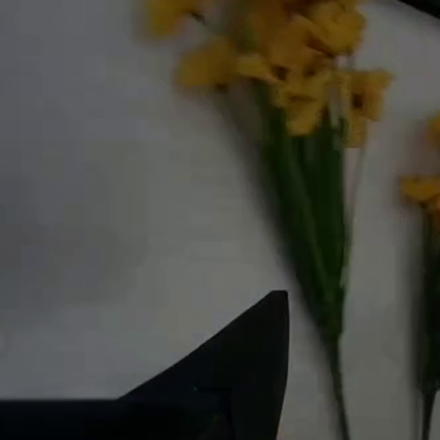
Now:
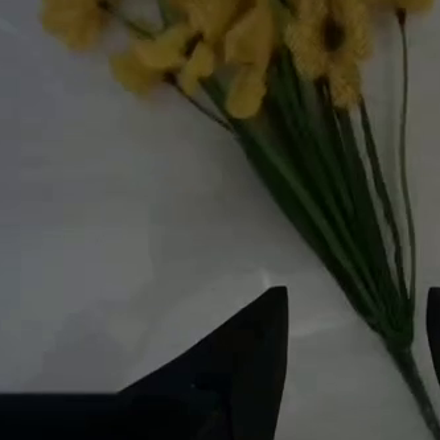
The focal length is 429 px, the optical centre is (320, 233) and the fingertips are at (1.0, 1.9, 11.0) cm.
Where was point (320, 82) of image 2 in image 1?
[338, 127]
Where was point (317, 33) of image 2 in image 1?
[350, 96]
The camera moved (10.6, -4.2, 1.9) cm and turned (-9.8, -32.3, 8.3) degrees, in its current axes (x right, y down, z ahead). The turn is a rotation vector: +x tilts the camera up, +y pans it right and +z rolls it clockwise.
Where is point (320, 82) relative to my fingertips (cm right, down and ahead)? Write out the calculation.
In image 1: (338, 127)
Lens distortion: small
Without the rotation = (338, 127) rotated by (9.8, 32.3, -8.3) degrees = (600, -12)
Shift in x = 600 − 320 = 280 px
Pixels from centre = 600 − 320 = 280 px
Depth = (focal length × move right − pixels from centre × move ahead) ÷ shift = (429 × 10.6 − 280 × 1.9) ÷ 280 = (4547.4 − 532) ÷ 280 = 4015.4 ÷ 280 = 14.3 cm
Right of the camera = (x − centre x) × depth ÷ focal length = (320 − 320) × 14.3 ÷ 429 = 0.0 cm
Down from the camera = (y − centre y) × depth ÷ focal length = (82 − 233) × 14.3 ÷ 429 = -5.0 cm
Offset = (right, down, depth) − fingertips = (0.0, -5.0, 14.3) − (1.0, 1.9, 11.0) = (-1.0, -6.9, 3.3) cm
Between the fingers? no
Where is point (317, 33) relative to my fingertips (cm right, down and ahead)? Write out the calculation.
In image 1: (350, 96)
Lens distortion: small
Without the rotation = (350, 96) rotated by (9.8, 32.3, -8.3) degrees = (614, -61)
Shift in x = 614 − 317 = 297 px
Pixels from centre = 614 − 320 = 294 px
Depth = (focal length × move right − pixels from centre × move ahead) ÷ shift = (429 × 10.6 − 294 × 1.9) ÷ 297 = (4547.4 − 558.6) ÷ 297 = 3988.8 ÷ 297 = 13.4 cm
Right of the camera = (x − centre x) × depth ÷ focal length = (317 − 320) × 13.4 ÷ 429 = -0.1 cm
Down from the camera = (y − centre y) × depth ÷ focal length = (33 − 233) × 13.4 ÷ 429 = -6.2 cm
Offset = (right, down, depth) − fingertips = (-0.1, -6.2, 13.4) − (1.0, 1.9, 11.0) = (-1.1, -8.1, 2.4) cm
Between the fingers? no
